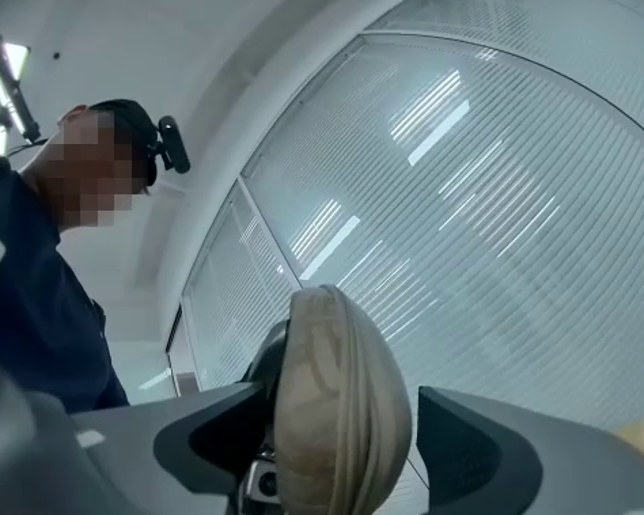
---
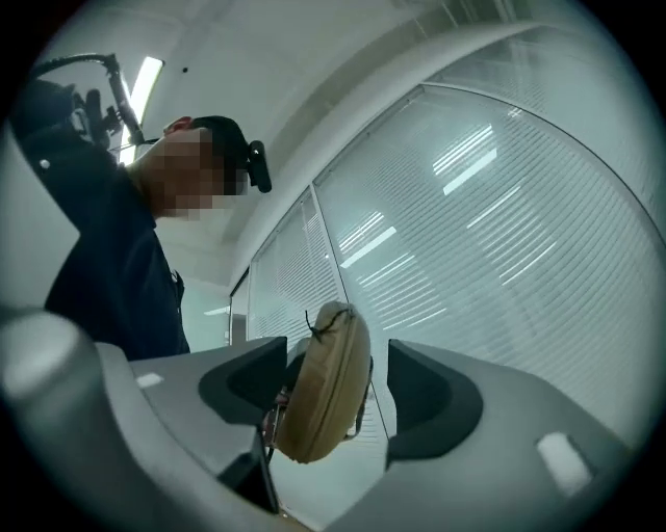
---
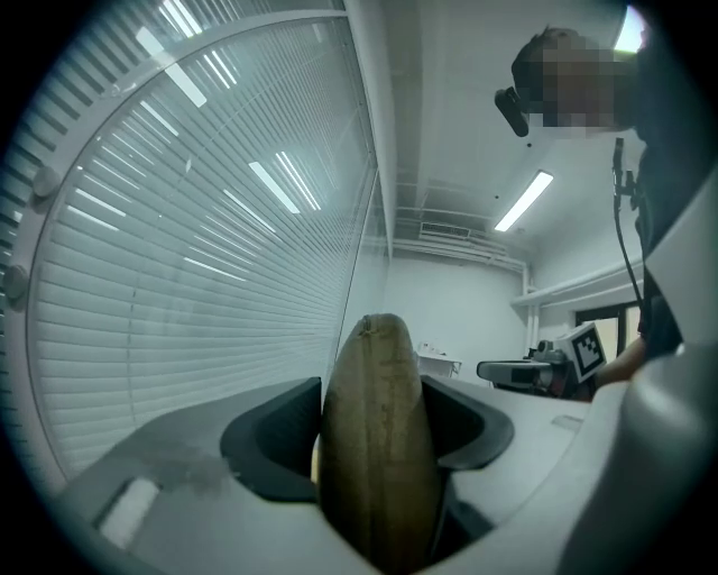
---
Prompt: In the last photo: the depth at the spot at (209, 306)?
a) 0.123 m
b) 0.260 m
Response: b

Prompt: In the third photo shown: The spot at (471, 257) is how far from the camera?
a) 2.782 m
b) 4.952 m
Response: a

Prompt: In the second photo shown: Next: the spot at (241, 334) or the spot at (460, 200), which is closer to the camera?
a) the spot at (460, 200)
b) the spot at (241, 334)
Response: a

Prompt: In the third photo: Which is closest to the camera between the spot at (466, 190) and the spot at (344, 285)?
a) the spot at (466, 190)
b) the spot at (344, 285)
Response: b

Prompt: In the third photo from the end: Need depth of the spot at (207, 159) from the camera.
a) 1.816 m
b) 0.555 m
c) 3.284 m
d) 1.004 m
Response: a

